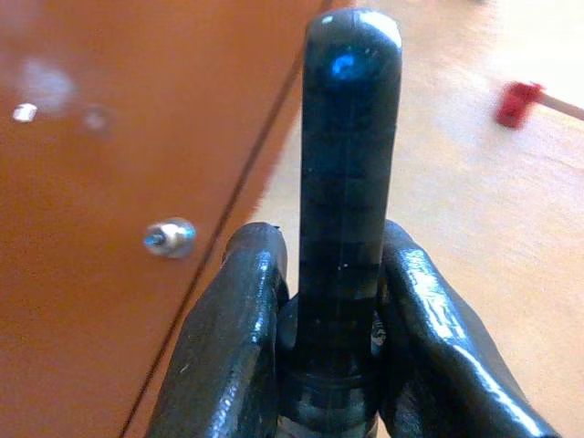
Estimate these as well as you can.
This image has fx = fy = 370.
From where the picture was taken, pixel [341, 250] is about 0.06m away.
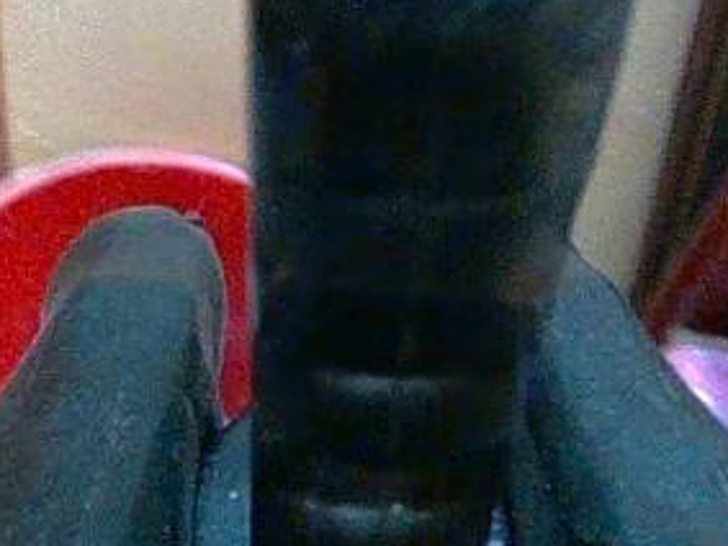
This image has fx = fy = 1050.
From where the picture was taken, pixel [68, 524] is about 0.06m away.
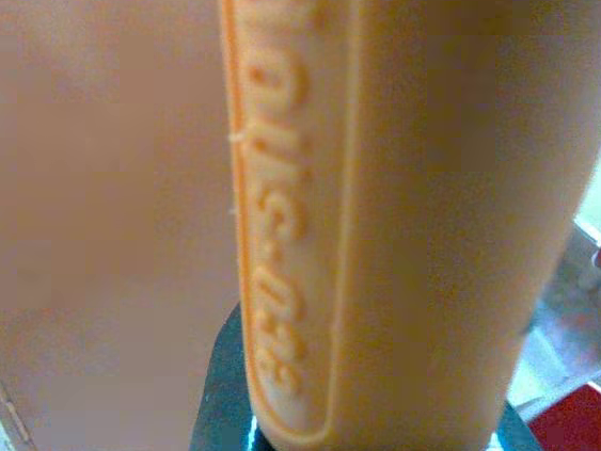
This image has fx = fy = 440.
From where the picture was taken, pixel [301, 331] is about 0.06m away.
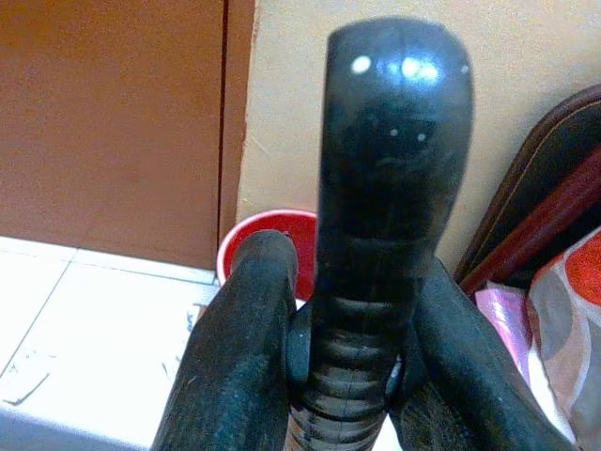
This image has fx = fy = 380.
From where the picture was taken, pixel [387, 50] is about 0.05m away.
